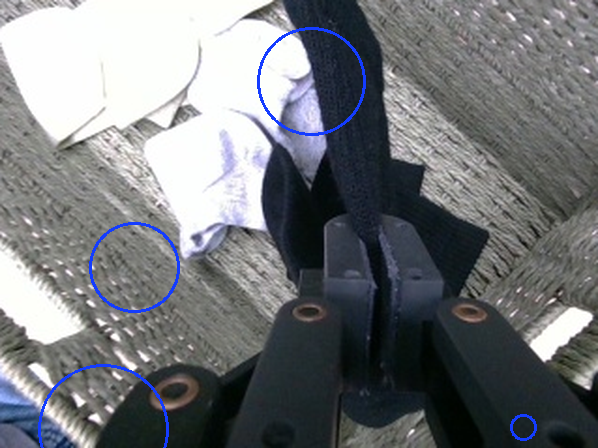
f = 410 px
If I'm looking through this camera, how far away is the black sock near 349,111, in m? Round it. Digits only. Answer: 0.09
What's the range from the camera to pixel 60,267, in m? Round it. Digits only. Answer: 0.23
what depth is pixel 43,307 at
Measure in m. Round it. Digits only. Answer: 0.20
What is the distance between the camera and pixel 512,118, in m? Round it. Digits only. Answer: 0.23
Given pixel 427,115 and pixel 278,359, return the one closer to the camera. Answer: pixel 278,359
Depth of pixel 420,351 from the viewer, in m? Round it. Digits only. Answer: 0.08
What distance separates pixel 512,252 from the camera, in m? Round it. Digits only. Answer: 0.24
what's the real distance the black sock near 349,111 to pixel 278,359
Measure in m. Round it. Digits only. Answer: 0.06
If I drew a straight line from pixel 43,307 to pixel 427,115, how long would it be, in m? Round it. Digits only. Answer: 0.23
